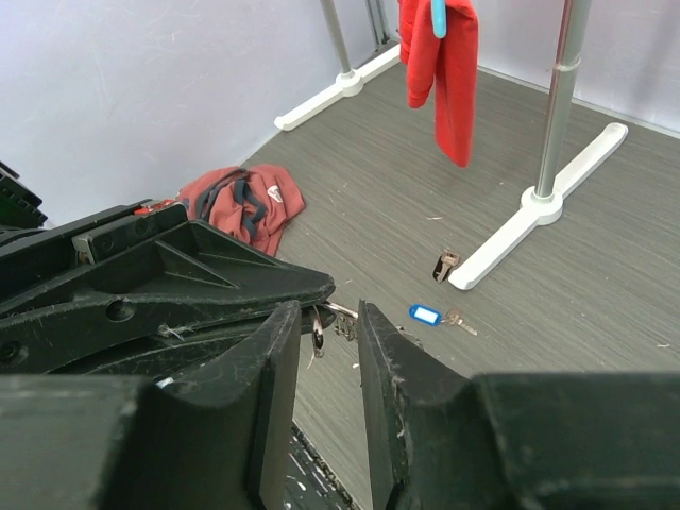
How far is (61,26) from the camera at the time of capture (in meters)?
0.629

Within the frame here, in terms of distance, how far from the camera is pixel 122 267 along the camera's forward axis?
6.49 inches

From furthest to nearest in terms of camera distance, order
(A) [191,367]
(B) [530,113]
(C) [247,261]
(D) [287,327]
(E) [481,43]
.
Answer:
1. (E) [481,43]
2. (B) [530,113]
3. (C) [247,261]
4. (A) [191,367]
5. (D) [287,327]

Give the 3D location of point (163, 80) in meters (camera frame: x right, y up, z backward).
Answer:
(-0.315, 0.330, -0.761)

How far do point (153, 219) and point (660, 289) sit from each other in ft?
1.967

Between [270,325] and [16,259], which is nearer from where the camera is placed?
[270,325]

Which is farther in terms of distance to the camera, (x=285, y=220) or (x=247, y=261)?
(x=285, y=220)

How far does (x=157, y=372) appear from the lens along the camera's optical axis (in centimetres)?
15.6

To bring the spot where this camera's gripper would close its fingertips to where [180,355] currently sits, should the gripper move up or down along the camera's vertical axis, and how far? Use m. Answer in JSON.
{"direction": "down", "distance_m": 0.018}

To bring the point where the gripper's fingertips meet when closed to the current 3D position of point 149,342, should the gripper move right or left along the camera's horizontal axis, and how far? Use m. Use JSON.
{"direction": "left", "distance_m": 0.066}

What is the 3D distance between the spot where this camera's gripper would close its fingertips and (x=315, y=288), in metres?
0.021

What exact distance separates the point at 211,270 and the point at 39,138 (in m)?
0.709

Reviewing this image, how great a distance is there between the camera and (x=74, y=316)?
0.445 ft

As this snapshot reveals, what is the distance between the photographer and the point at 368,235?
0.698 m

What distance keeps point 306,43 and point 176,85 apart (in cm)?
30.0

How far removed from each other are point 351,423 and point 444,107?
42.2 centimetres

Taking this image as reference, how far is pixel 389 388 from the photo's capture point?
0.075 meters

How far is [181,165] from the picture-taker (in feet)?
2.873

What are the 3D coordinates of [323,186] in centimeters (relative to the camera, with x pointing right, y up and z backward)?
(-2.0, 13.8, -78.6)

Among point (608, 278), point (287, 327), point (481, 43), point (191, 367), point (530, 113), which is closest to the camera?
point (287, 327)

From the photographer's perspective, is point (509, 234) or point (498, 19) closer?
point (509, 234)

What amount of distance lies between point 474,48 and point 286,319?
0.394 meters

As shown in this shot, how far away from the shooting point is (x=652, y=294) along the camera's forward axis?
1.708ft

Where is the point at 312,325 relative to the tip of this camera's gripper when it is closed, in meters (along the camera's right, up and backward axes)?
(-0.006, -0.009, -0.019)

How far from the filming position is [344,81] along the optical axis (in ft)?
2.911

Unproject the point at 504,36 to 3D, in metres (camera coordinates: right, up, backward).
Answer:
(0.312, 0.409, -0.758)

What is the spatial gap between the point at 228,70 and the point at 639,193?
0.745 metres
